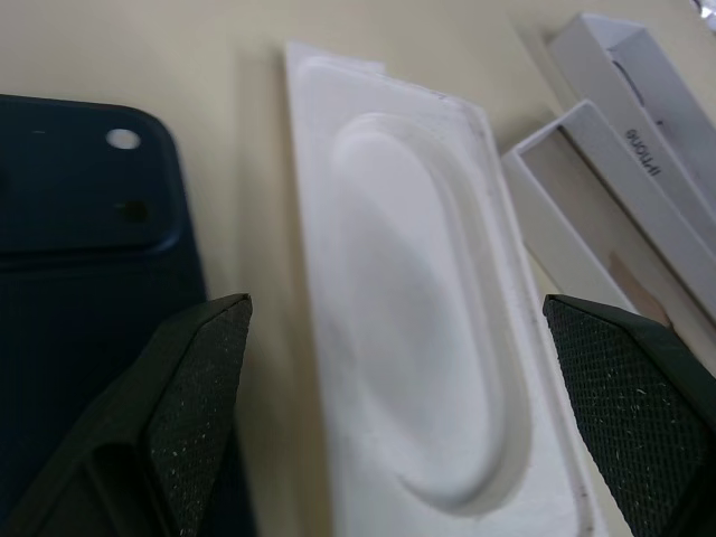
Give me the depth of the point at 168,491. Give it in centimeters. -> Approximately 6.0 cm
Give me the depth of the point at 606,57. Give it in centimeters. -> Approximately 26.1 cm
Give me the depth of the point at 459,222. Give it in centimeters. -> Approximately 17.3 cm
Give me the depth of the point at 659,411. Give it in centimeters. -> Approximately 6.4 cm
Give me the depth of the point at 597,454. Give it in centimeters. -> Approximately 8.1 cm
Give me the depth of the point at 269,365. Give it in centimeters. -> Approximately 11.8 cm
Compute the depth of the point at 77,256 in camera coordinates. Give it in centimeters. -> Approximately 10.1 cm
